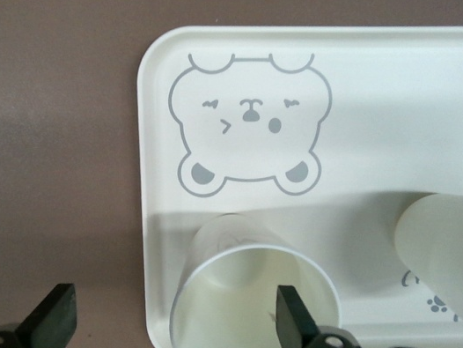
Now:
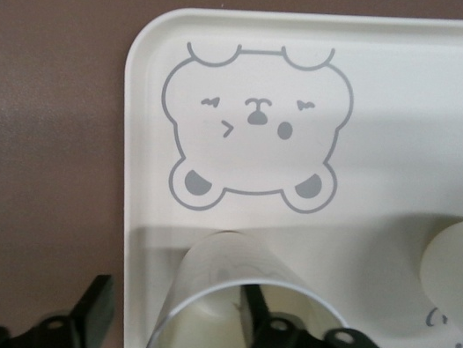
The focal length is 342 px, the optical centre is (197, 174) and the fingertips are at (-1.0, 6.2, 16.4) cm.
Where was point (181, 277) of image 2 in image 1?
[193, 253]
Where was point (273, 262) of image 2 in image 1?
[270, 236]
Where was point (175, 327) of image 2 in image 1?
[192, 296]
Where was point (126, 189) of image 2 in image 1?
[142, 182]
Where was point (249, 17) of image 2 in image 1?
[240, 31]
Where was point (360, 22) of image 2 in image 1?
[334, 31]
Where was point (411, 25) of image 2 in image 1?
[376, 32]
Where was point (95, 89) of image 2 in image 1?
[110, 97]
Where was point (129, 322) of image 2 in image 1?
[150, 296]
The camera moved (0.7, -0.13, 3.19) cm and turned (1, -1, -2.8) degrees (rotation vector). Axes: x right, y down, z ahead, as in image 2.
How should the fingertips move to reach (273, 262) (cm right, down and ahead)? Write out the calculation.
Match in image 1: (270, 236)
Lens distortion: small
Without the rotation = (270, 236) rotated by (-1, 1, 2.8) degrees = (273, 246)
Parallax in y = 246 - 262 = -16 px
Pixels from centre = 246 - 174 = 72 px
Depth = (focal length * move down - pixels from centre * move ahead) / parallax = (342 * (-0.13) - 72 * 3.19) / (-16) = (-44.46 - 229.68) / (-16) = -274.14 / (-16) = 17.1 cm
Right of the camera = (x - centre x) * depth / focal length = (273 - 197) * 17.1 / 342 = 3.8 cm
Down from the camera = (y - centre y) * depth / focal length = (262 - 174) * 17.1 / 342 = 4.4 cm
From the fingertips = (right, down, depth) - fingertips = (3.8, 4.4, 17.1) - (-1.0, 6.2, 16.4) = (4.8, -1.8, 0.7) cm
Between the fingers? maybe
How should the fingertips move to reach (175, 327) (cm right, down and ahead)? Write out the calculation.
Match in image 1: (192, 296)
Lens distortion: small
Without the rotation = (192, 296) rotated by (-1, 1, 2.8) degrees = (192, 302)
Parallax in y = 302 - 327 = -25 px
Pixels from centre = 302 - 174 = 128 px
Depth = (focal length * move down - pixels from centre * move ahead) / parallax = (342 * (-0.13) - 128 * 3.19) / (-25) = (-44.46 - 408.32) / (-25) = -452.78 / (-25) = 18.1 cm
Right of the camera = (x - centre x) * depth / focal length = (175 - 197) * 18.1 / 342 = -1.2 cm
Down from the camera = (y - centre y) * depth / focal length = (327 - 174) * 18.1 / 342 = 8.1 cm
From the fingertips = (right, down, depth) - fingertips = (-1.2, 8.1, 18.1) - (-1.0, 6.2, 16.4) = (-0.2, 1.9, 1.7) cm
Between the fingers? no
